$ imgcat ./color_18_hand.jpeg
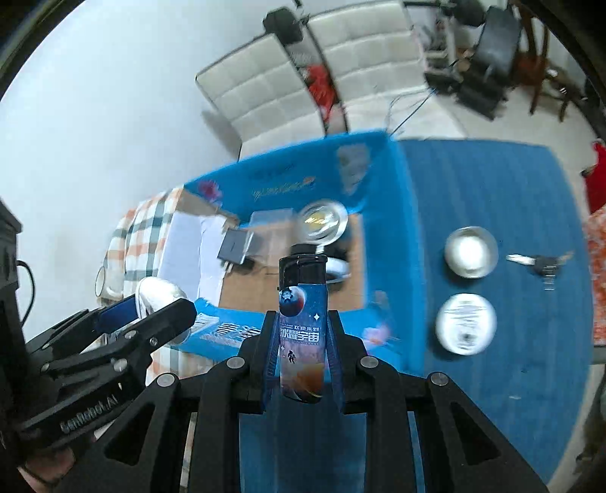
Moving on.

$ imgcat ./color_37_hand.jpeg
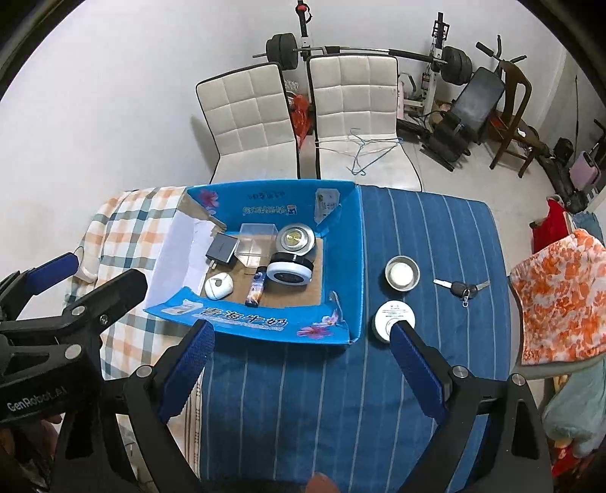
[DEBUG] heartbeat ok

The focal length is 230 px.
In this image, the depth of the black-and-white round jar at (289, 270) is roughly 36.1 centimetres.
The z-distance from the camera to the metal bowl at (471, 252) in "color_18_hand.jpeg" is 25.0 centimetres.
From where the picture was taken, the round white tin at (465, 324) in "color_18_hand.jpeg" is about 21.9 centimetres away.
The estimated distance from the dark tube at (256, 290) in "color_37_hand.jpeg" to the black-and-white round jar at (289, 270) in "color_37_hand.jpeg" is 8.8 centimetres.
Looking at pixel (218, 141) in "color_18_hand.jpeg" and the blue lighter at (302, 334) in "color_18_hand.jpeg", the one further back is pixel (218, 141) in "color_18_hand.jpeg".
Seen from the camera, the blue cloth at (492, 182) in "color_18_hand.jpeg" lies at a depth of 26.8 centimetres.
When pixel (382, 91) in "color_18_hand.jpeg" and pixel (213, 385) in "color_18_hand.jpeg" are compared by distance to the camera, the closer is pixel (213, 385) in "color_18_hand.jpeg".
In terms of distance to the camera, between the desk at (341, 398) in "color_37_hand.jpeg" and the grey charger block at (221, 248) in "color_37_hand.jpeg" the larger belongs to the grey charger block.
